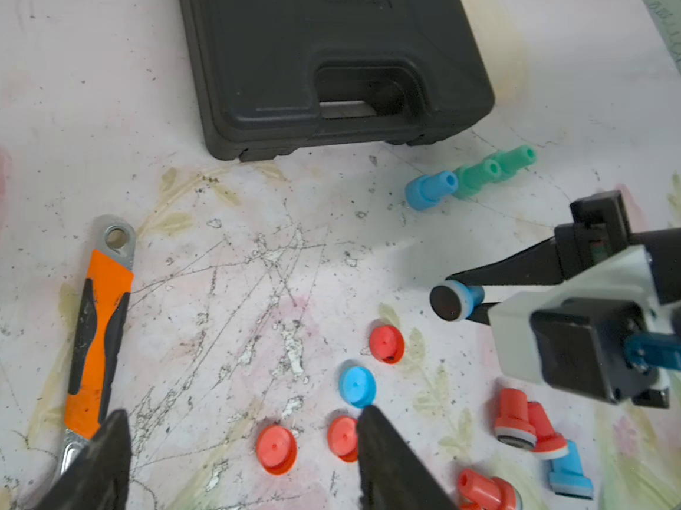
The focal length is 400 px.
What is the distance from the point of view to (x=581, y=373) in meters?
0.19

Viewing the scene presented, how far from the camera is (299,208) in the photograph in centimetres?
31.1

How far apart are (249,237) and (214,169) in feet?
0.18

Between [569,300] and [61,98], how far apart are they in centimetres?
31.1

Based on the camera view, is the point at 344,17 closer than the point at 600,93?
Yes

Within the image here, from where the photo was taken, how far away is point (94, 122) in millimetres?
240

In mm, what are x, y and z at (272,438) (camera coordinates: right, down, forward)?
(-48, 111, 271)

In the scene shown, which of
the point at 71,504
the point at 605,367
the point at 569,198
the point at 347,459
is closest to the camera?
the point at 71,504

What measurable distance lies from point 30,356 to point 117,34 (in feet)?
0.72

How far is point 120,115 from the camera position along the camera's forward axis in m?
0.25

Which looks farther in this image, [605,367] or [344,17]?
[344,17]

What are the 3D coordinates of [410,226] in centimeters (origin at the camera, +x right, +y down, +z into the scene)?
(5.4, -2.5, 36.2)

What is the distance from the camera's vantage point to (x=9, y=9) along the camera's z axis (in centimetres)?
22.0

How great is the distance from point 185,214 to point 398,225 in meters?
0.18

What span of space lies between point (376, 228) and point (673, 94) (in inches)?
19.76

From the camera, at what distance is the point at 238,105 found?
0.756ft

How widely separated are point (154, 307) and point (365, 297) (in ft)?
0.53

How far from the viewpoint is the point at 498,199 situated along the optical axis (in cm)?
42.0

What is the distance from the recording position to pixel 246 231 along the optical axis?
0.939 feet

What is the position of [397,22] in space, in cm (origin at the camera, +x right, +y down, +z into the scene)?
(4.2, -16.7, 30.5)

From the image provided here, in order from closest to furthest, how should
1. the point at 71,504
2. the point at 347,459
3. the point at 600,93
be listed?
the point at 71,504, the point at 347,459, the point at 600,93

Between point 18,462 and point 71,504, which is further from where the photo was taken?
point 18,462

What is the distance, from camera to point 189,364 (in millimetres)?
253
